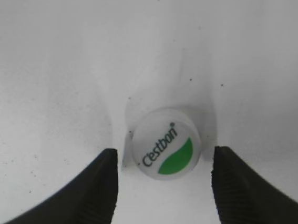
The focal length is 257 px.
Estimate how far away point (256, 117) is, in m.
0.12
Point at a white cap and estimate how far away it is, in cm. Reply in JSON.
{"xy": [166, 150], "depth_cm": 10.6}
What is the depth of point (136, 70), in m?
0.11
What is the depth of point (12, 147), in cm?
12.2
